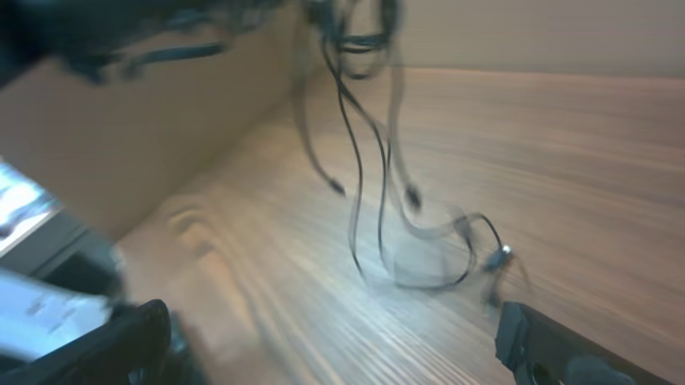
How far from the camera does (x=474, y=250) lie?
44.5 cm

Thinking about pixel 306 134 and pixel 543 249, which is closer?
pixel 543 249

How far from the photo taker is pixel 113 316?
39.7cm

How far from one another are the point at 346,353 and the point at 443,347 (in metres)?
0.118

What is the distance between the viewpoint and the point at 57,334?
0.347 metres

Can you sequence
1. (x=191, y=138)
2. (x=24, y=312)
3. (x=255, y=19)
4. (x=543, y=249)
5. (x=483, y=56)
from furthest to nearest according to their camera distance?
1. (x=191, y=138)
2. (x=483, y=56)
3. (x=543, y=249)
4. (x=24, y=312)
5. (x=255, y=19)

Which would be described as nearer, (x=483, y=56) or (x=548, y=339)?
(x=548, y=339)

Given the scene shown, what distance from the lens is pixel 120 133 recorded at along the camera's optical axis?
2.690 ft

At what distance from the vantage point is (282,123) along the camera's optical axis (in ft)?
3.081

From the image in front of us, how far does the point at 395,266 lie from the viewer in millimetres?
479

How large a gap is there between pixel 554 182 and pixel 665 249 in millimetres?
138

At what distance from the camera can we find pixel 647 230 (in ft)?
1.225

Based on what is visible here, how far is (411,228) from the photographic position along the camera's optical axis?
1.681 feet

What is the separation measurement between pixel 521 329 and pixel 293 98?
3.278 feet

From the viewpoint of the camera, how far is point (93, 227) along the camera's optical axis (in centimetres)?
85.1

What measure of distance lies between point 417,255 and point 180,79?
73.7cm

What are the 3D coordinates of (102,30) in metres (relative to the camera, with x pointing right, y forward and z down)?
(-0.136, 0.197, -0.093)

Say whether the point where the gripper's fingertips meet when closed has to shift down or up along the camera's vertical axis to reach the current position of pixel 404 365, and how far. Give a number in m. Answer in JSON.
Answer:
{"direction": "down", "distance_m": 0.160}

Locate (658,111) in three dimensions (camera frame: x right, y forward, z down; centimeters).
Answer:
(43.5, 46.7, -10.9)

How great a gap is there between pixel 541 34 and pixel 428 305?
50.5 centimetres

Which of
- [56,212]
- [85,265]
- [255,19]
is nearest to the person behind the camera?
[255,19]

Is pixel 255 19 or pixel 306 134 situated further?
pixel 306 134

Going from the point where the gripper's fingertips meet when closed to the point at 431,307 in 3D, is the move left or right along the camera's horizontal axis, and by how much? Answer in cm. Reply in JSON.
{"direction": "right", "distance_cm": 11.2}

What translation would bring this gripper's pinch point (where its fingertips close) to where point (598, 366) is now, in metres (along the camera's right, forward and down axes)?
(0.047, -0.032, -0.003)

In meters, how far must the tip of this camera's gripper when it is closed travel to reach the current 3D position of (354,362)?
0.361

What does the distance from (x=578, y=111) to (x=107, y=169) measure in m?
0.975

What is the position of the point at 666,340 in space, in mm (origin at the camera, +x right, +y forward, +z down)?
(291, 306, 132)
